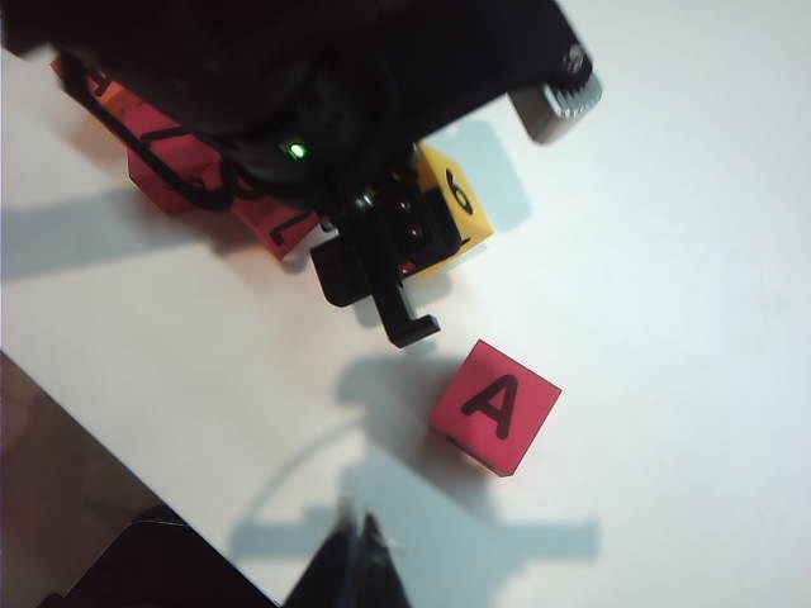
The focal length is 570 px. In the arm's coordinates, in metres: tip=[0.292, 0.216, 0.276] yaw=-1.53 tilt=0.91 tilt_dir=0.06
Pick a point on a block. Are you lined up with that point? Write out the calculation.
Block: at (494, 408)
Going straight down, the gripper lands at: (409, 522)
Gap right in the image ≈ 0.044 m
Gap up in the image ≈ 0.055 m
Image right, in the arm's axes = (cos(yaw), sin(yaw)) = (cos(-1.53), sin(-1.53)) = (0.041, -0.999)
Image up, in the arm's axes = (-sin(yaw), cos(yaw)) = (0.999, 0.041)
Move = gap right × image right + gap up × image up = 0.044 × (0.041, -0.999) + 0.055 × (0.999, 0.041) = (0.057, -0.042) m
New position = tip + move = (0.292, 0.216) + (0.057, -0.042) = (0.349, 0.174) m
Length of the move = √(0.057² + (-0.042)²) = 0.071 m
Lined up (within 0.02 m)? 0.071 ≥ 0.02, so no
